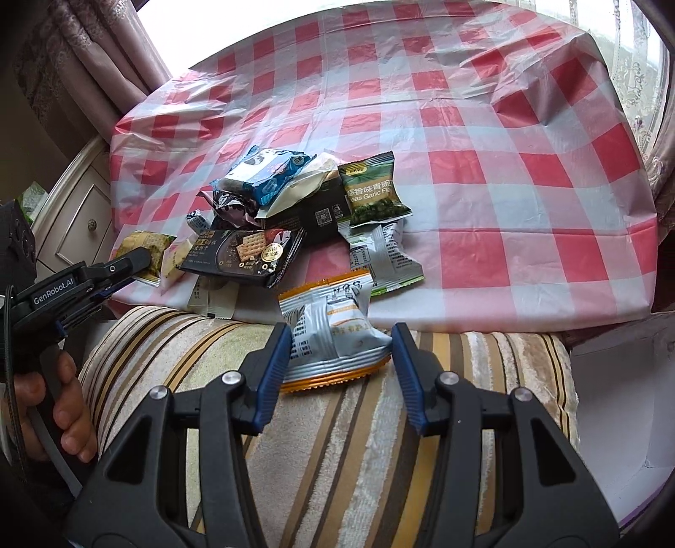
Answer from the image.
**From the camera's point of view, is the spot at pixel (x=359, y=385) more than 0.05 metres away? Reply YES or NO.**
YES

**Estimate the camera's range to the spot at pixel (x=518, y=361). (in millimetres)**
roughly 117 millimetres

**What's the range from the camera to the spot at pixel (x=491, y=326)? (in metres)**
roughly 0.157 metres

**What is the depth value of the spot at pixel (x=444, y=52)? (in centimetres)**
roughly 32.1 centimetres

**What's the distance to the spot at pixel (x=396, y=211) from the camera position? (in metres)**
roughly 0.203 metres

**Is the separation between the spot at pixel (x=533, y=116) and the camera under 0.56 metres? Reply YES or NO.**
YES

